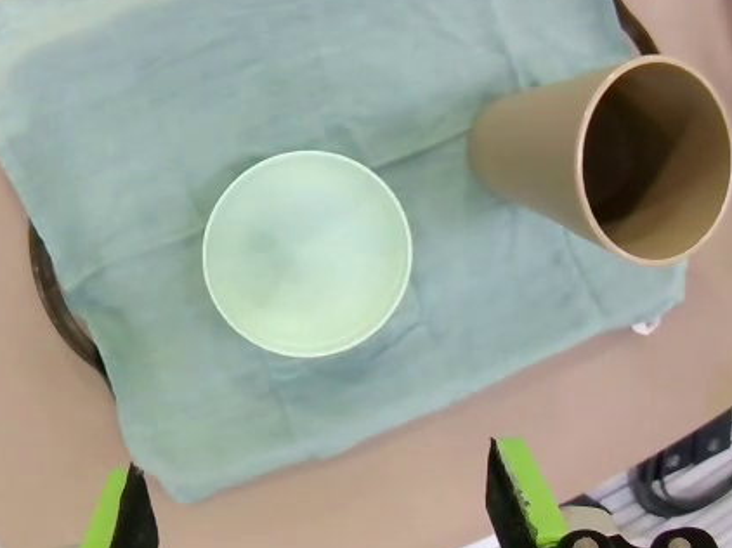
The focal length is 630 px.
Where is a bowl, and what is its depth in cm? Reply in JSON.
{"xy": [306, 234], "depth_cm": 35.9}
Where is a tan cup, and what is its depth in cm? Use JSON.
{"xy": [661, 139], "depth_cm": 28.4}
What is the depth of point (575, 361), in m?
0.423
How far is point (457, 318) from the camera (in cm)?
39.4
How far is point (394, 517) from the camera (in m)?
0.438
